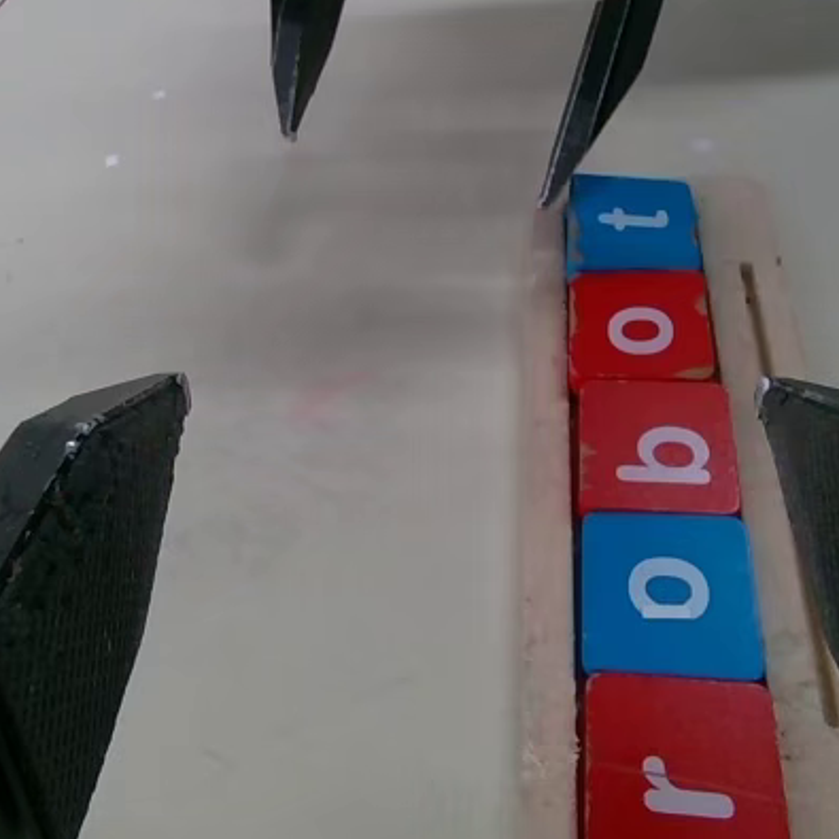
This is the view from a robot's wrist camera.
Prompt: Would a ruler show the small blue block at pixel (x=668, y=593) as wider than 0.017 metres? Answer yes or no.
Response: yes

Prompt: From the camera, how far is the small blue block at pixel (x=668, y=593)?
Response: 0.150 metres

